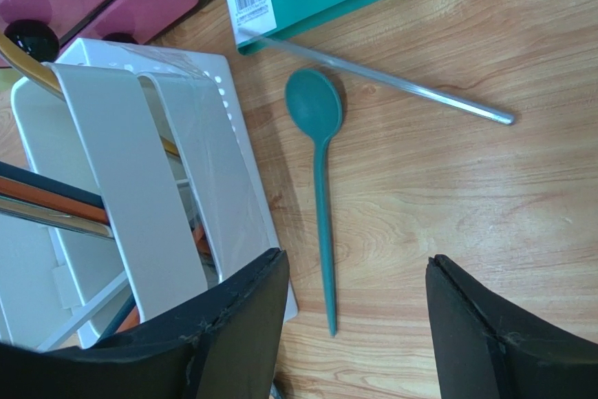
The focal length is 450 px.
**What is the distance that the fingertips are from the teal spoon? Measure in metres.**
0.149 m

